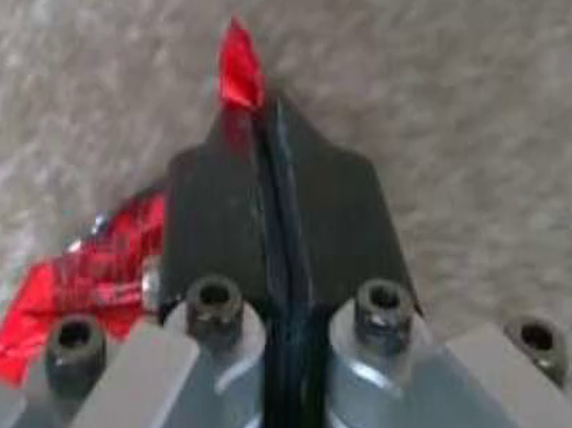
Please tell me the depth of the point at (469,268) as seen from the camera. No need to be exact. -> Around 6 inches.
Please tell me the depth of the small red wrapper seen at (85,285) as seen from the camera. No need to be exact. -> Around 5 inches.
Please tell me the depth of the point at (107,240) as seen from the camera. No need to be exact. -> Around 6 inches.
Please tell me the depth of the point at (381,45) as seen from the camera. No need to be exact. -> Around 6 inches.
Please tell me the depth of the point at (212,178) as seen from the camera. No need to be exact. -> Around 5 inches.
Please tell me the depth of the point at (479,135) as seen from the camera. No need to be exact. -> Around 6 inches.
